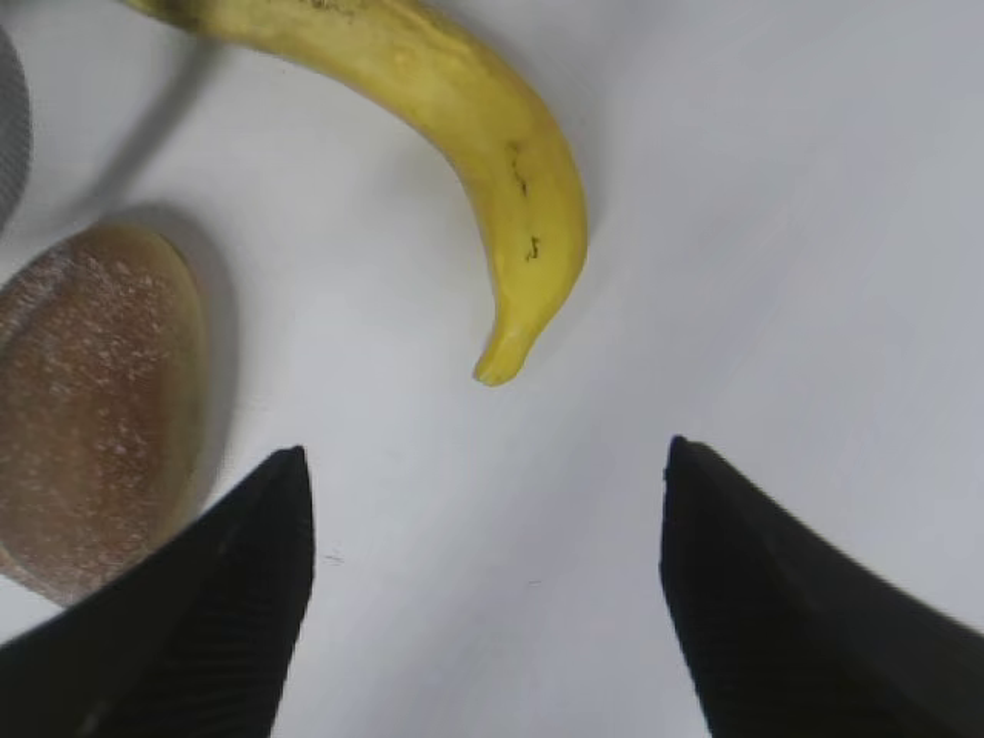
After a 0.2 m push forward along its pointing axis, is the end effector still shy of the bread? Write 1 for yes and 0 for no. -> 0
My camera shows the curved yellow banana; should I move up or down in this frame to point straight at it? -> Go up.
How should I move, left or right, to get my gripper in line with the curved yellow banana? -> Looks like left.
left/right distance from the fingertips to the bread -> About 0.121 m to the left.
How far ahead, along the approach direction, is the curved yellow banana from the gripper fingers? -> Estimated 0.176 m.
